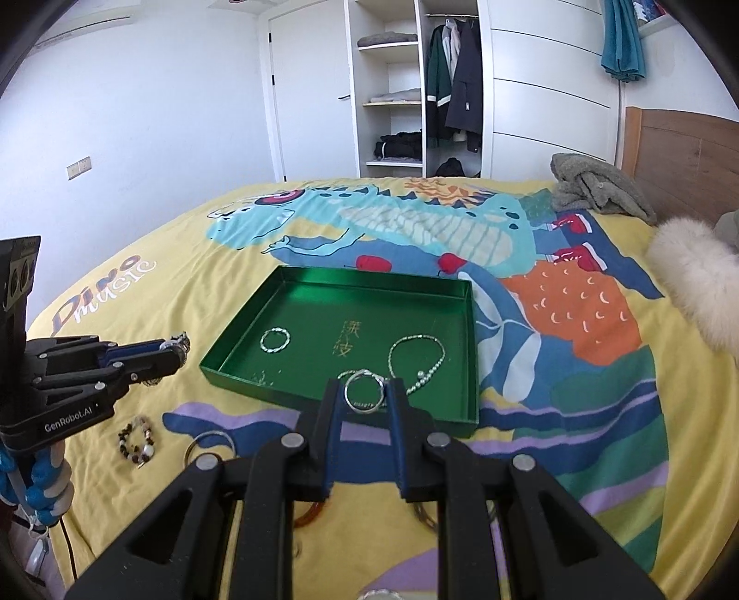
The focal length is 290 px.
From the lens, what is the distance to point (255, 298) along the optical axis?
0.386 m

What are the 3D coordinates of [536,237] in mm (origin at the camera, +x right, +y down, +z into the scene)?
(381, -162, 536)

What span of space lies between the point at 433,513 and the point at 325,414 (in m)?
0.170

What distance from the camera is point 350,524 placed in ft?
0.597

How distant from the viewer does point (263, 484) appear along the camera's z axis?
58 mm

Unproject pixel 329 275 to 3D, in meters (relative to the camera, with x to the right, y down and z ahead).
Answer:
(-0.057, -0.054, 0.429)

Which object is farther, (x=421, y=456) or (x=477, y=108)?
(x=477, y=108)

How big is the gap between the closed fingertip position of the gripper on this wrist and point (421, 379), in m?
0.173

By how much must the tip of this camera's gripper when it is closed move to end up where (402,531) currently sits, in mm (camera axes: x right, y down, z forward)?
(28, 139, 45)

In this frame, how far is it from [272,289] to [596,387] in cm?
45.8

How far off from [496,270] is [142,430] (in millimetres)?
574

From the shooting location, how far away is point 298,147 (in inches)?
84.24

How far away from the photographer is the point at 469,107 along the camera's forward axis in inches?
42.49

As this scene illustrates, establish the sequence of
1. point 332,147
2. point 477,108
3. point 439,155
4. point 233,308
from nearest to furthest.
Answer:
1. point 233,308
2. point 477,108
3. point 439,155
4. point 332,147

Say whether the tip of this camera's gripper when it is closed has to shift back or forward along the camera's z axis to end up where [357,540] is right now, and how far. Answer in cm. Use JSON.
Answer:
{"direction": "forward", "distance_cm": 4.0}

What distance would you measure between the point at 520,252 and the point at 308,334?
0.423 metres

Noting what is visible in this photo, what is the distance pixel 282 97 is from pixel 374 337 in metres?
2.523

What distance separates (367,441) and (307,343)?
151mm

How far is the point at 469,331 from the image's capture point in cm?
33.3

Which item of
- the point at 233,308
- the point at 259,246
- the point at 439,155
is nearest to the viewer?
the point at 233,308

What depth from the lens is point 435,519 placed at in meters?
0.176

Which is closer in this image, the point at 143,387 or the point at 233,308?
the point at 143,387

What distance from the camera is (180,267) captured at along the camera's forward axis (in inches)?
21.80

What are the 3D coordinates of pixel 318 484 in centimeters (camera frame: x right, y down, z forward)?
(-1.2, 4.6, 6.4)

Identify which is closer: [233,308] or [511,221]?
[233,308]

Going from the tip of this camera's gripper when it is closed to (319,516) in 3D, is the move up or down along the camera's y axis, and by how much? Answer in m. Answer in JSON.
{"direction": "down", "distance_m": 0.135}

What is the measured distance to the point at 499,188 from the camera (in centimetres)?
89.3
